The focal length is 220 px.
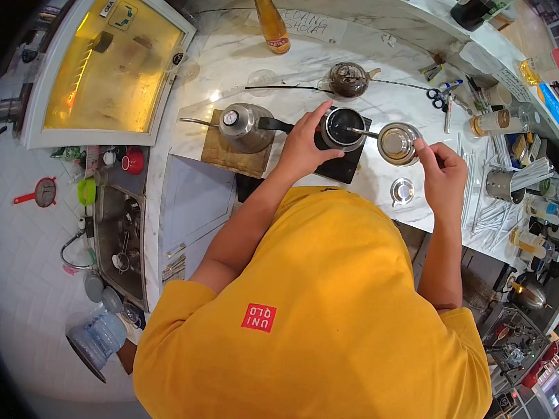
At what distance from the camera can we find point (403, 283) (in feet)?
0.722

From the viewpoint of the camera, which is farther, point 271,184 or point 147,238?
point 147,238

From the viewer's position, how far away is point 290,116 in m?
0.543

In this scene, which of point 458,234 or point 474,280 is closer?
point 458,234

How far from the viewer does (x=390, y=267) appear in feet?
0.828

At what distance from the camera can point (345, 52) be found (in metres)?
0.474

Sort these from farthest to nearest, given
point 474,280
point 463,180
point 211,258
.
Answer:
point 474,280 > point 211,258 > point 463,180

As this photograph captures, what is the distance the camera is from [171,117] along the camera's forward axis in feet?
1.978

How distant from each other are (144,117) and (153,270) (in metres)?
0.573

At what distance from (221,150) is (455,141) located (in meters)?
0.697

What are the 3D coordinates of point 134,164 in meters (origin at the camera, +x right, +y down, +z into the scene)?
(-0.513, -0.162, 0.621)

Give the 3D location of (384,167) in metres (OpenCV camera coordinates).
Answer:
(0.279, -0.116, 0.523)

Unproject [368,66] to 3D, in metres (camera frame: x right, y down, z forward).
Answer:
(0.236, -0.403, 0.463)

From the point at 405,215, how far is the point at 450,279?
0.306m

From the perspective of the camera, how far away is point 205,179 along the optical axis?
1.006 metres

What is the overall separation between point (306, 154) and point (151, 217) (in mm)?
613

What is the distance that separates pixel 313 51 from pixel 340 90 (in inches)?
6.67

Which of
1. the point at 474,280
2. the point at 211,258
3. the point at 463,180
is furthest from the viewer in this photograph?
the point at 474,280

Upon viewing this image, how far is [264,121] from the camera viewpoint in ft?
1.407

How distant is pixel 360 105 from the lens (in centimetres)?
49.4

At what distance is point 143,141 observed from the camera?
56.2cm

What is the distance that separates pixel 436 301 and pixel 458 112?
0.555 meters

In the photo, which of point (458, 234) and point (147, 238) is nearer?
point (458, 234)
